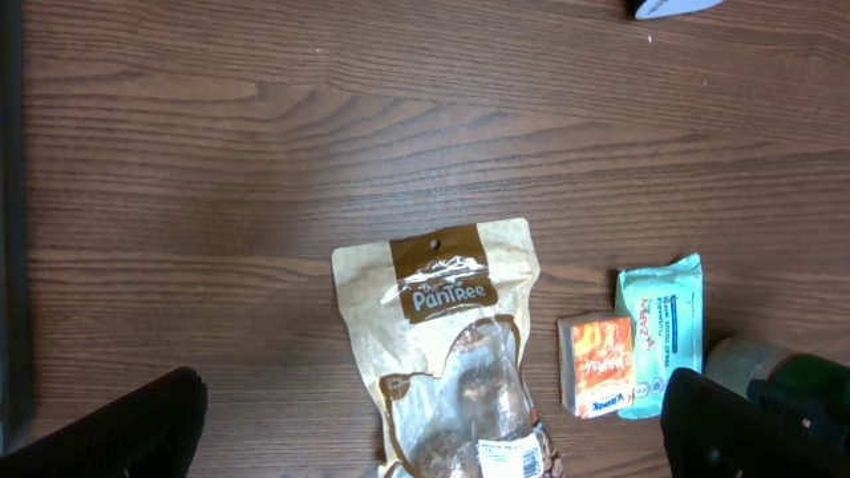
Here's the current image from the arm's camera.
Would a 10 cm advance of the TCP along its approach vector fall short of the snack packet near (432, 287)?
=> Yes.
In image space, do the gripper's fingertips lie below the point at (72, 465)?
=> No.
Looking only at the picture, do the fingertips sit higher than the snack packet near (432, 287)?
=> No.
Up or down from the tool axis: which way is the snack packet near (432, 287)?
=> Down.
